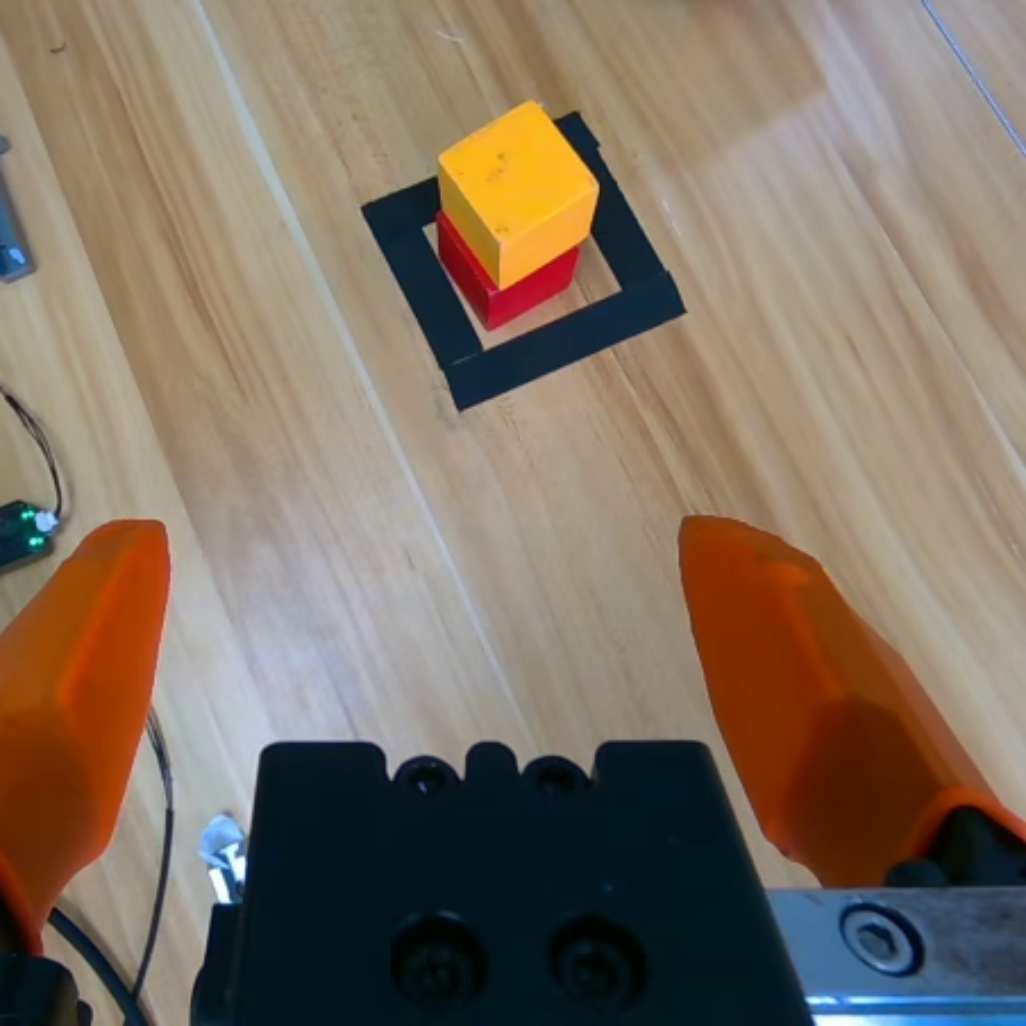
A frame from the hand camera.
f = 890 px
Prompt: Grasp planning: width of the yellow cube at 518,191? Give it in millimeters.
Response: ~48 mm

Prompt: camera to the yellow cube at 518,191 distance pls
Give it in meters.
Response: ~0.298 m

